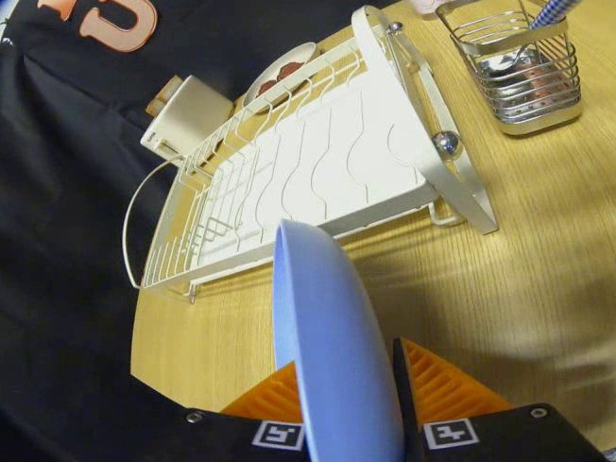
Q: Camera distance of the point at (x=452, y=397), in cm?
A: Roughly 8.4 centimeters.
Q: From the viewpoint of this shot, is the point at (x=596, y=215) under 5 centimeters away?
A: Nope.
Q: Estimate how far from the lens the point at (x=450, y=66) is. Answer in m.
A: Roughly 0.270 meters.
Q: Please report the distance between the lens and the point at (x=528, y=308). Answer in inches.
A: Roughly 5.5 inches.
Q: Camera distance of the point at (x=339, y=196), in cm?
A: Roughly 28.9 centimeters.
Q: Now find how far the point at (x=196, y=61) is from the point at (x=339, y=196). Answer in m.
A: Roughly 0.748 meters.
